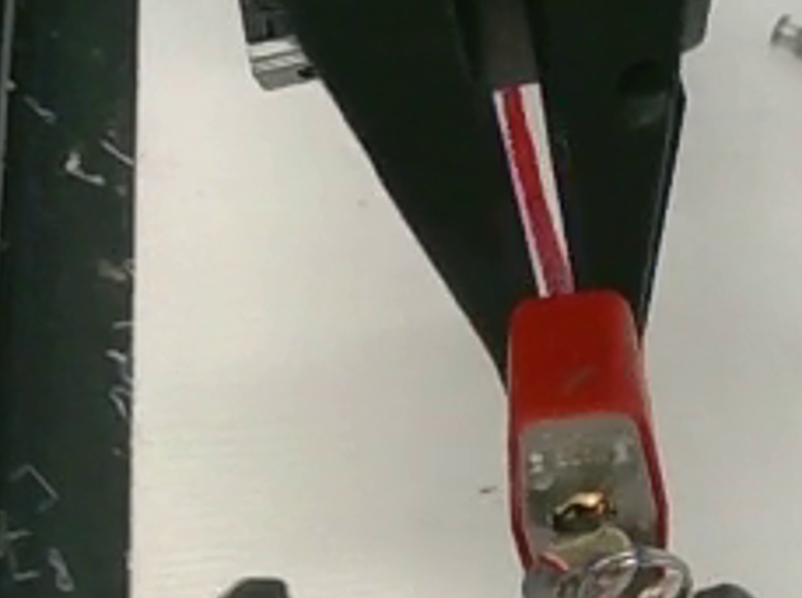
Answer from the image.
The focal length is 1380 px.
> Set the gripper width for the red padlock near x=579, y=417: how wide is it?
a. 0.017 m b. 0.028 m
a. 0.017 m
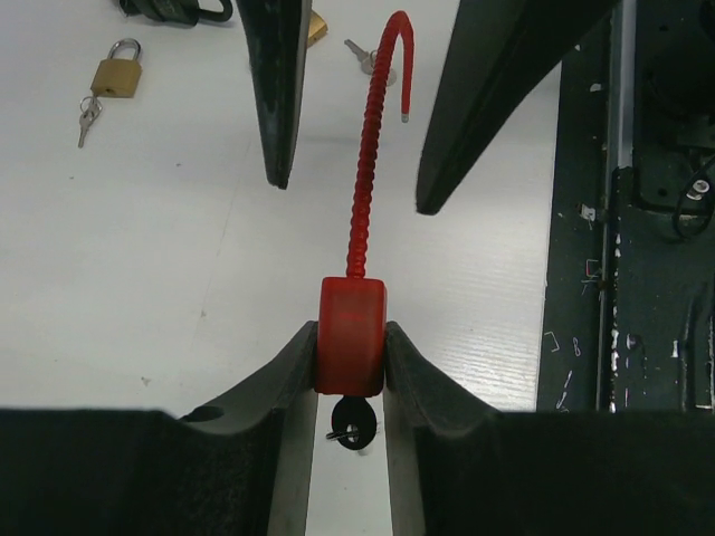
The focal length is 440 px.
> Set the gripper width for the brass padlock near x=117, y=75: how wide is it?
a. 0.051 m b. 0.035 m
b. 0.035 m
